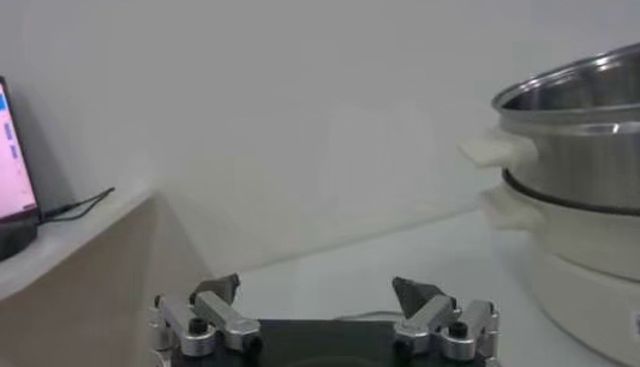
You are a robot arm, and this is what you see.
- depth to the steamer at (600,145): 27.8 centimetres.
- the point at (100,362) range from camera: 80.2 centimetres.
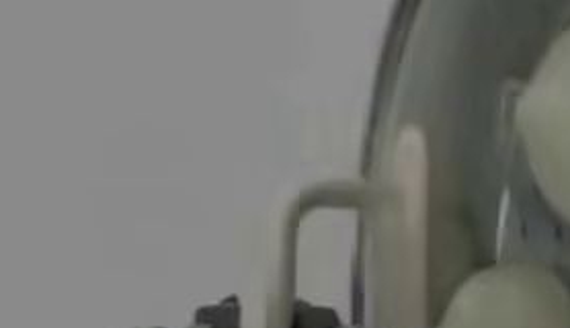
- depth to the point at (199,279): 50.1 centimetres.
- the point at (298,83) range from camera: 51.5 centimetres.
